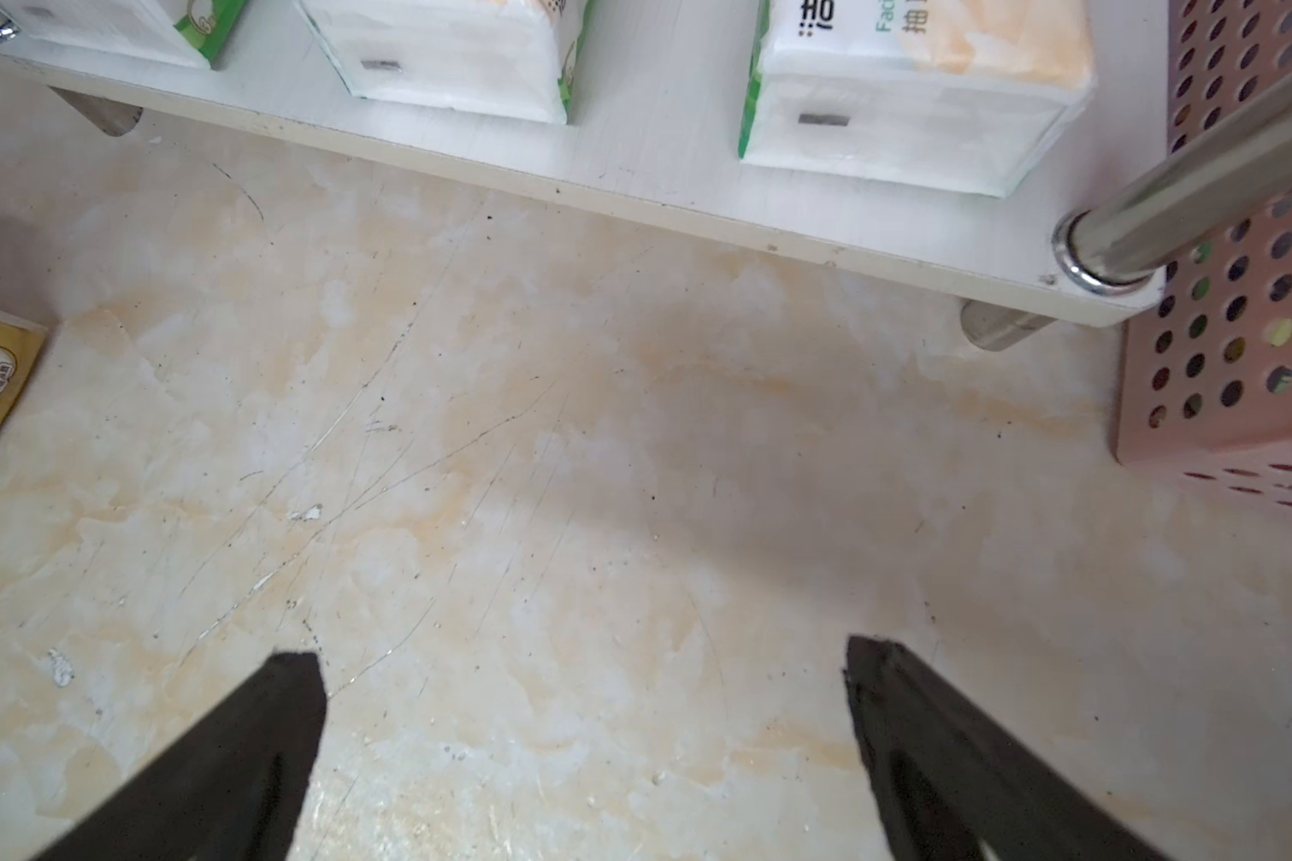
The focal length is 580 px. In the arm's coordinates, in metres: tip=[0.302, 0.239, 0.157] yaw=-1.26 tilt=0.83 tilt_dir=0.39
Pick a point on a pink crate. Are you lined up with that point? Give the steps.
Pink crate: pixel (1228, 427)
Going straight down, the gripper lands at: (612, 640)
Error right in the image ≈ 0.204 m
Error up in the image ≈ 0.065 m
Image right, in the arm's axes = (cos(yaw), sin(yaw)) = (cos(-1.26), sin(-1.26)) = (0.306, -0.952)
Image up, in the arm's axes = (-sin(yaw), cos(yaw)) = (0.952, 0.306)
Move = error right × image right + error up × image up = 0.204 × (0.306, -0.952) + 0.065 × (0.952, 0.306) = (0.124, -0.174) m
New position = tip + move = (0.302, 0.239) + (0.124, -0.174) = (0.426, 0.065) m
Distance to move = √(0.124² + (-0.174)²) = 0.214 m
Lined up (within 0.02 m)? 0.214 ≥ 0.02, so no
